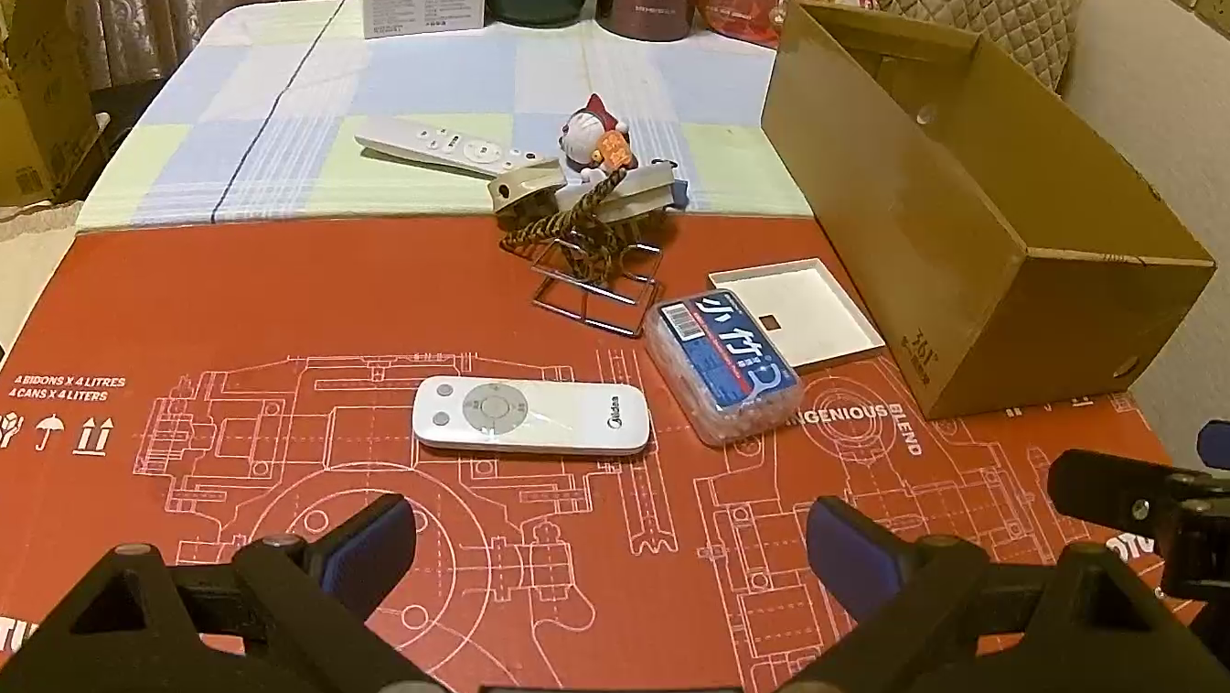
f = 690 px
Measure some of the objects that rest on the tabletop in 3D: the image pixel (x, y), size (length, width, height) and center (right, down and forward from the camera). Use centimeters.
- clear plastic box: [731, 382]; [8.4, 5.8, 3.1]; [5.5, 1.4, 36.7] cm

